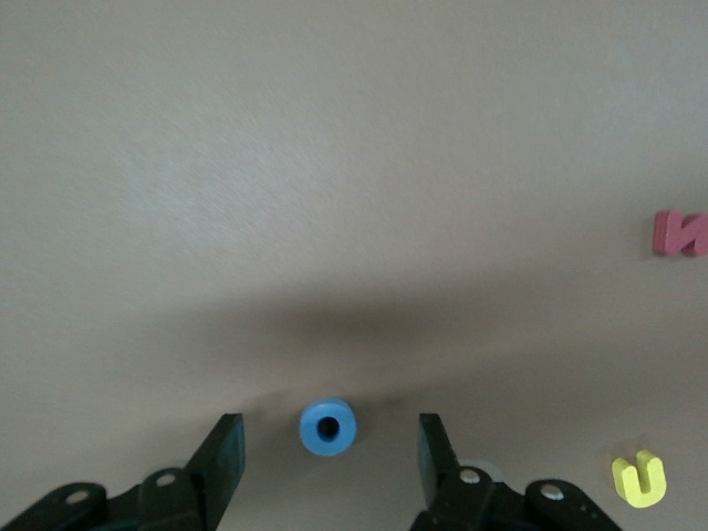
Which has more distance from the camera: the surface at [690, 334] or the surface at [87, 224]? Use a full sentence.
In this photo, of the surface at [87, 224] and the surface at [690, 334], the more distant one is the surface at [690, 334].
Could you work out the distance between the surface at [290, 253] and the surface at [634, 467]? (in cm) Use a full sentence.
The distance from the surface at [290, 253] to the surface at [634, 467] is 20.2 cm.
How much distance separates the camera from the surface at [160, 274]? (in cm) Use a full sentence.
From where the picture was taken, the surface at [160, 274] is about 18.3 cm away.
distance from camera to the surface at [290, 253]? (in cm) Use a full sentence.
From where the picture was taken, the surface at [290, 253] is about 19.0 cm away.
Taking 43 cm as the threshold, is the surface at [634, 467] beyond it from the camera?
No
